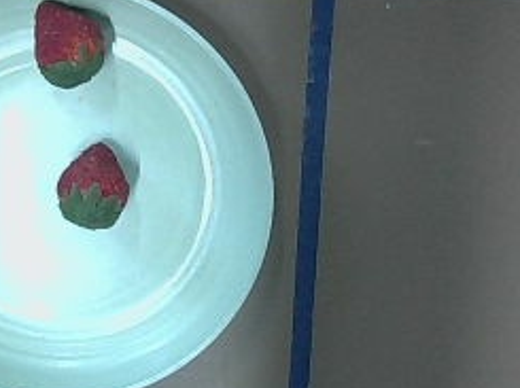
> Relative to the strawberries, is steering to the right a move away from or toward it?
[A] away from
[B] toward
[A] away from
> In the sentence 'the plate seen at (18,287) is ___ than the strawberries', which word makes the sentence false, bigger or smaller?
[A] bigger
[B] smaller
[B] smaller
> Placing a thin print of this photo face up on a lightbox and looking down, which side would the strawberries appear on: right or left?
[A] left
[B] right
[A] left
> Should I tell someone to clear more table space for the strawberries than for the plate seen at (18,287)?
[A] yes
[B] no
[B] no
